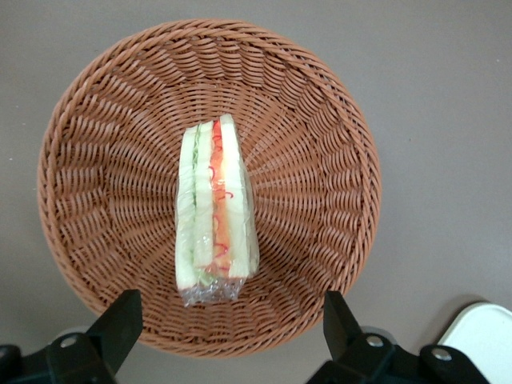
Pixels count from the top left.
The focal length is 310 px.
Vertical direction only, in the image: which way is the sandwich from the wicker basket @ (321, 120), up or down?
down

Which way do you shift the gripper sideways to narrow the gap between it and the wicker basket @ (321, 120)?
right

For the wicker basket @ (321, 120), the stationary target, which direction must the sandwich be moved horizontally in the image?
right

